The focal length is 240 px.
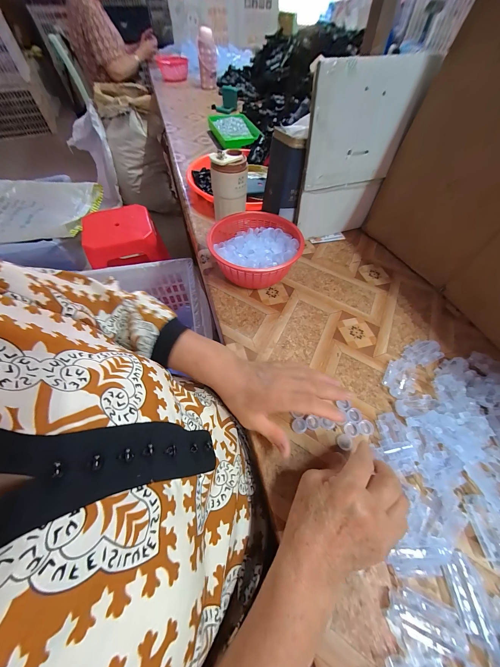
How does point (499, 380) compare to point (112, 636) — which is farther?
point (499, 380)

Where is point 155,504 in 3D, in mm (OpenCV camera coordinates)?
(-66, 119, 164)

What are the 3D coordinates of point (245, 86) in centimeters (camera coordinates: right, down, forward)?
(-2.5, -131.9, 126.0)

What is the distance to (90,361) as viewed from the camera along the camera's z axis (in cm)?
19.8

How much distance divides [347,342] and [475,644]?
352mm

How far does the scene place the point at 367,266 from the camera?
1.748 ft

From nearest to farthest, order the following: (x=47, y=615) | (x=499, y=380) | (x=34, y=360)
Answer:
(x=47, y=615) < (x=34, y=360) < (x=499, y=380)

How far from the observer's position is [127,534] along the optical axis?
0.143 meters

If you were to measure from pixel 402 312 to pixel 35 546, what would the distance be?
55.4 centimetres

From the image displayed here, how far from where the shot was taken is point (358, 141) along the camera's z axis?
435 mm

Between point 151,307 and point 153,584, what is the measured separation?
297mm

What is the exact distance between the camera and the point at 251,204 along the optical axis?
0.604 m

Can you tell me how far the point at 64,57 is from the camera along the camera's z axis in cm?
153.2

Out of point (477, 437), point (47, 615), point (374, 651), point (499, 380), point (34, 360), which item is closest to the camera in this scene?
point (47, 615)

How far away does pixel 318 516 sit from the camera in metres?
0.230

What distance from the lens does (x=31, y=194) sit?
47.34 inches

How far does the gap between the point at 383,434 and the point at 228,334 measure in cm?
28.1

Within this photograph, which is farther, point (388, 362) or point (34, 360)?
point (388, 362)

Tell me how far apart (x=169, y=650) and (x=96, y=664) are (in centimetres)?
4.5

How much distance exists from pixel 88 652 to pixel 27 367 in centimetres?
16.0

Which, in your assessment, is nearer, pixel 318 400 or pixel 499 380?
pixel 318 400

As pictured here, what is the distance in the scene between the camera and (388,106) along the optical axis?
40.9 cm

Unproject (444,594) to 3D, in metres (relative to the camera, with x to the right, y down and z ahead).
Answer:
(0.208, 0.278, 0.251)
